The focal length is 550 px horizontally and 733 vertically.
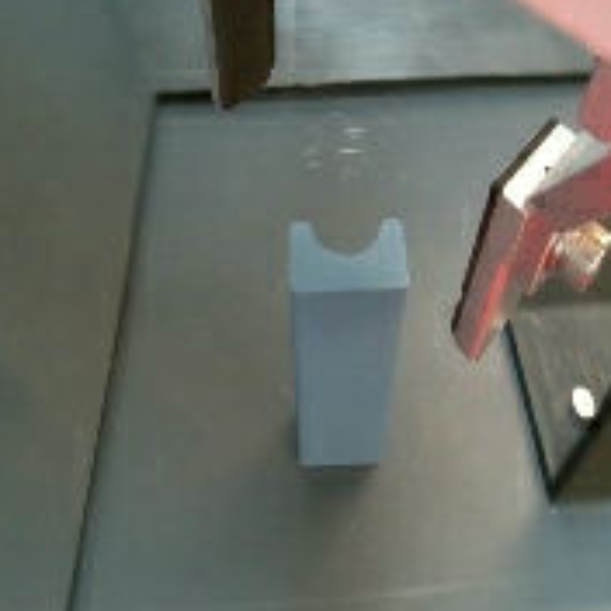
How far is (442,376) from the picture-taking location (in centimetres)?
27.4

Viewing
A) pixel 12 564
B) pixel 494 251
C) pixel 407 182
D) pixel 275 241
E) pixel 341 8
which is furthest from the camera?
pixel 341 8

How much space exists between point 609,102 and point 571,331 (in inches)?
8.43

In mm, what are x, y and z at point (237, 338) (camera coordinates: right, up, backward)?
(-35, -13, -287)

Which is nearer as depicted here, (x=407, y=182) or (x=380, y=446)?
(x=380, y=446)

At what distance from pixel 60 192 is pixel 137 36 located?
0.123 meters

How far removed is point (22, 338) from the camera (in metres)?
0.240

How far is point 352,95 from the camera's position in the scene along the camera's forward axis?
37.6 cm

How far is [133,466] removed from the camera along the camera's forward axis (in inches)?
10.02

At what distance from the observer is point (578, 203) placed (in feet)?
0.307

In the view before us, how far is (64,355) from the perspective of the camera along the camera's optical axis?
0.832 ft

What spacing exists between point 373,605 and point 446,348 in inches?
4.14

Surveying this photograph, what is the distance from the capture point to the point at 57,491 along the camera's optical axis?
0.758ft

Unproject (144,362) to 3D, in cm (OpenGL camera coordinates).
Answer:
(-8.3, -2.2, -28.0)

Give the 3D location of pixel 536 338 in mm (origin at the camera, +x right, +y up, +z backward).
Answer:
(118, -13, -276)

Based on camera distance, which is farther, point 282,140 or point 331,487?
point 282,140

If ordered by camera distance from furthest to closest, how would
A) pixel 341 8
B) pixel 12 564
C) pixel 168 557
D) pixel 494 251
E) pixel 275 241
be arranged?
pixel 341 8 > pixel 275 241 > pixel 168 557 > pixel 12 564 > pixel 494 251

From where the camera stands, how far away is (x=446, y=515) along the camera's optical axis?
0.242 meters

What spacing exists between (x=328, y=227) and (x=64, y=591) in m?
0.193

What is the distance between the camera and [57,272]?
0.868 feet

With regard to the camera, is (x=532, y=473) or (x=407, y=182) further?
(x=407, y=182)

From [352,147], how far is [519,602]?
22.0 cm

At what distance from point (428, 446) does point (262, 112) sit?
206mm
